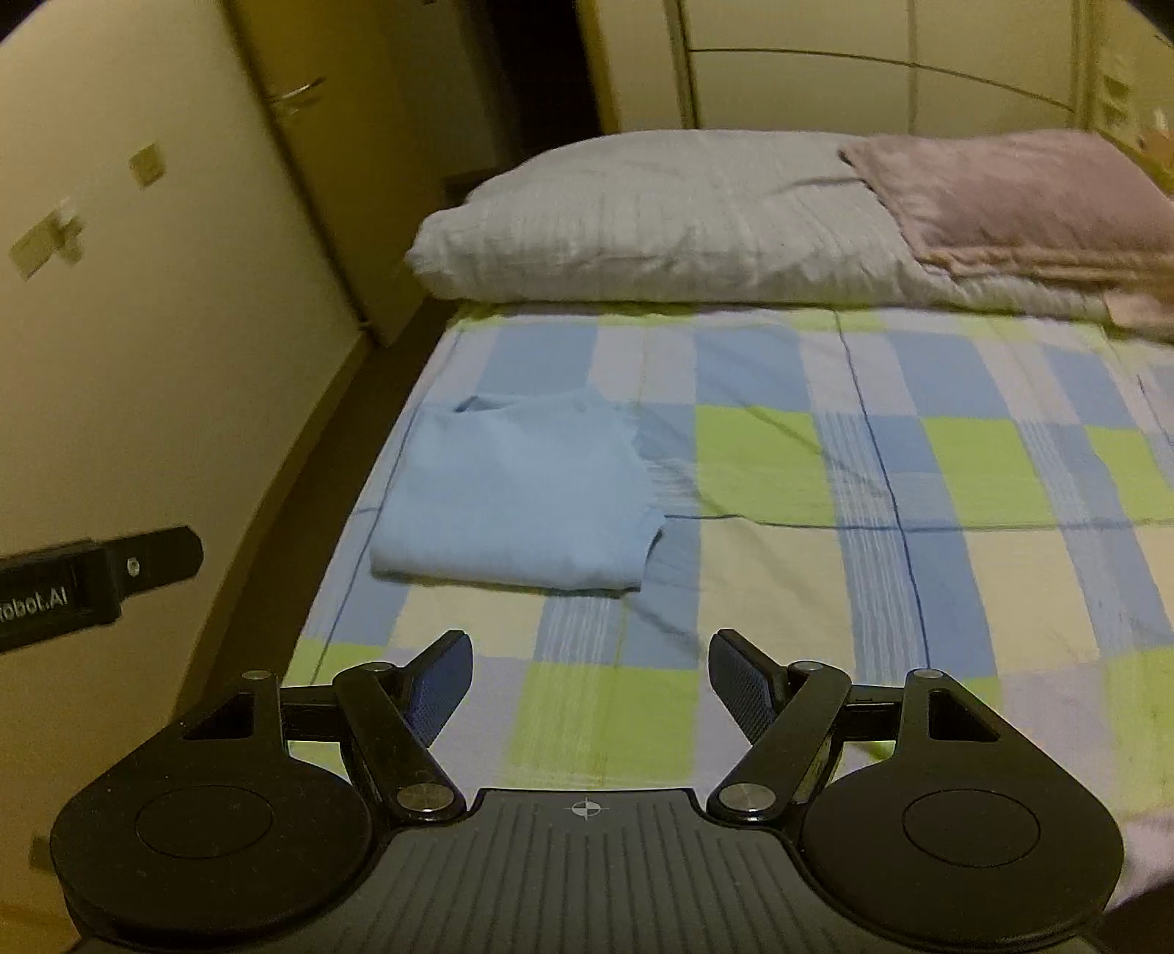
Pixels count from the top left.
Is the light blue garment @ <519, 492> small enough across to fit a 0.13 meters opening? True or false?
False
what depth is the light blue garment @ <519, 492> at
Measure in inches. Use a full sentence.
The light blue garment @ <519, 492> sits 21.5 inches from the camera.
